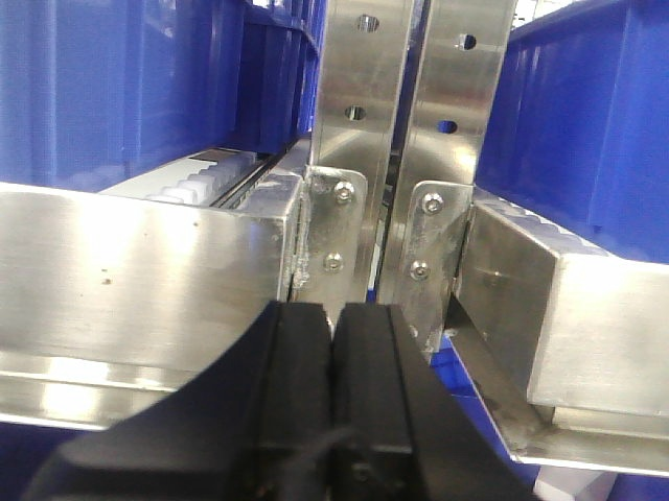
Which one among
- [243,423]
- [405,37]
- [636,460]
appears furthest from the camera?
[405,37]

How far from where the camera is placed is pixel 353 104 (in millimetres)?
295

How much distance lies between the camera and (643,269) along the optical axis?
20.4 centimetres

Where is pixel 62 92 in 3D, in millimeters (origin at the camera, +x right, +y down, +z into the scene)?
(-118, -62, 236)

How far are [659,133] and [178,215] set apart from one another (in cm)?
29.8

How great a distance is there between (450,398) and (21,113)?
0.691 feet

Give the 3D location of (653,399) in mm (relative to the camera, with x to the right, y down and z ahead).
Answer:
(138, 72, 216)

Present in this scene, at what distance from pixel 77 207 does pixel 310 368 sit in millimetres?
134

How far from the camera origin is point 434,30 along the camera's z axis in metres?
0.29

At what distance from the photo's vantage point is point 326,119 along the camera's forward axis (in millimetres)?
299

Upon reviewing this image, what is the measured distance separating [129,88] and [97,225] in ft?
0.49

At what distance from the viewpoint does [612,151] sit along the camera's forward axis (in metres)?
0.32

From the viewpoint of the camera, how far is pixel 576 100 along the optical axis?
0.37 meters

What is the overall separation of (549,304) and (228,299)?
0.424 feet

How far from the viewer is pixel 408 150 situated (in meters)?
0.31

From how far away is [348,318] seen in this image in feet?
0.35

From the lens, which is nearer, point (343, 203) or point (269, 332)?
point (269, 332)

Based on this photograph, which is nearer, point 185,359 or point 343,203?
point 185,359

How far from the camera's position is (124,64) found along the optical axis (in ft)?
0.98

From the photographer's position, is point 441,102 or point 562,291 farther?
point 441,102

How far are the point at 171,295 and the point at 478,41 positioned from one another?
0.21m

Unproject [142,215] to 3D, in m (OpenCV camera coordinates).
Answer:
(-0.066, -0.004, 0.189)

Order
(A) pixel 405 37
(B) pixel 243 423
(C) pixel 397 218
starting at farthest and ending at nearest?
(C) pixel 397 218 → (A) pixel 405 37 → (B) pixel 243 423
